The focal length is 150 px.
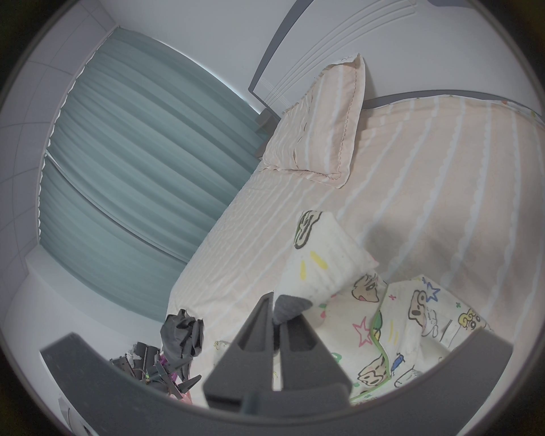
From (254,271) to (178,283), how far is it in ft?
4.071

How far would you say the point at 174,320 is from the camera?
0.549 metres

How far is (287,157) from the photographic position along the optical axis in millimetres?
562

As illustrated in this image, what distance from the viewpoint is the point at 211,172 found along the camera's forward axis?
4.352 feet

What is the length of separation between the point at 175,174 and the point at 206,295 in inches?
45.96

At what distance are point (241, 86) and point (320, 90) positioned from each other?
961 mm

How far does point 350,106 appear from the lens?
0.340 m

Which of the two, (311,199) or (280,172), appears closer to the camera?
(311,199)

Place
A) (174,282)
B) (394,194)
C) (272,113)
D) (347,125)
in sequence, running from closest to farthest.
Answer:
1. (394,194)
2. (347,125)
3. (272,113)
4. (174,282)

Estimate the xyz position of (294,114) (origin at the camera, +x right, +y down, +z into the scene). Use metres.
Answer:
(0.114, -0.534, 0.657)

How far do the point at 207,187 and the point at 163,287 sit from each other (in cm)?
148.0

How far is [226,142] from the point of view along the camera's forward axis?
50.60 inches

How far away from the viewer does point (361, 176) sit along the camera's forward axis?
0.318m

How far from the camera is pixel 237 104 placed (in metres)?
1.179

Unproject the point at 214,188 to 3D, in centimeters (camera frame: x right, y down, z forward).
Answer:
(-57.9, -29.7, 139.1)

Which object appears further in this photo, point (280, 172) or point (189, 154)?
point (189, 154)

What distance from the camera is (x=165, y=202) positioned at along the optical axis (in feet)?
4.165

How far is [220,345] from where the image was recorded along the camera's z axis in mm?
346

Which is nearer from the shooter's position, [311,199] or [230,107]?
[311,199]

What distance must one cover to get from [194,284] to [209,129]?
1300 mm

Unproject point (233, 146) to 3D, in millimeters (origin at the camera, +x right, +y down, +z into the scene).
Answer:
(-379, -697, 1323)

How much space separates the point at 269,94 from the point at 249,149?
0.633 meters

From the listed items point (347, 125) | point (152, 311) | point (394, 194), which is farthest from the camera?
point (152, 311)
